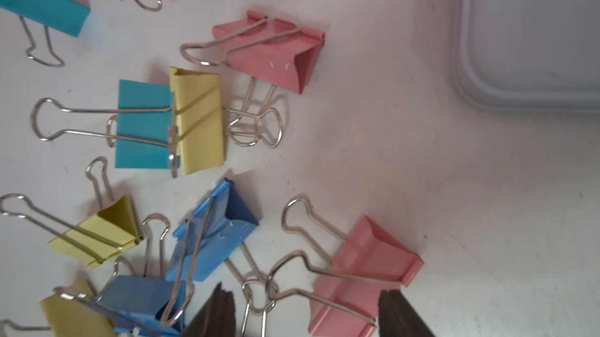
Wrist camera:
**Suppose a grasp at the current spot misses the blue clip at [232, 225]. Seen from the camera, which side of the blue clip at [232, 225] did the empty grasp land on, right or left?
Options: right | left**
right

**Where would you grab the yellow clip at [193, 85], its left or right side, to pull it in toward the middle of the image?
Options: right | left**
right

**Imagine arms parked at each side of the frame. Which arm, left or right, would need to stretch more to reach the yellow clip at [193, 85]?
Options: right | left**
right

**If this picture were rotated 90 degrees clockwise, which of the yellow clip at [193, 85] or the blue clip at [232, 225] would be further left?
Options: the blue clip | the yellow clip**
the blue clip

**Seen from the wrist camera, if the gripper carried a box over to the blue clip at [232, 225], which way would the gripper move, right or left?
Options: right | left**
left

